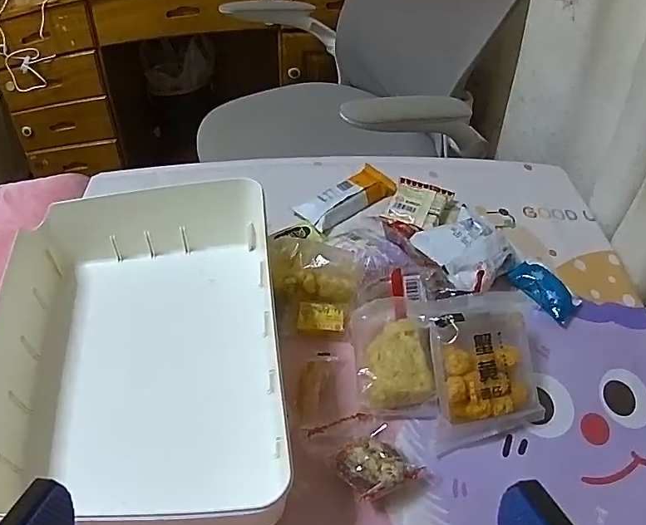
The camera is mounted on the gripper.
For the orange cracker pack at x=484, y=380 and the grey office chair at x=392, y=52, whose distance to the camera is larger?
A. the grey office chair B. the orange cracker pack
A. the grey office chair
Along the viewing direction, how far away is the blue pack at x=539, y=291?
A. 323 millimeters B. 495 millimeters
B. 495 millimeters
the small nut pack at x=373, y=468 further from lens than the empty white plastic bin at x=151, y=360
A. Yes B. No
B. No
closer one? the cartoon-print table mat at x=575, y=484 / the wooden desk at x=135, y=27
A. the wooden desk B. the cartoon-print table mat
B. the cartoon-print table mat
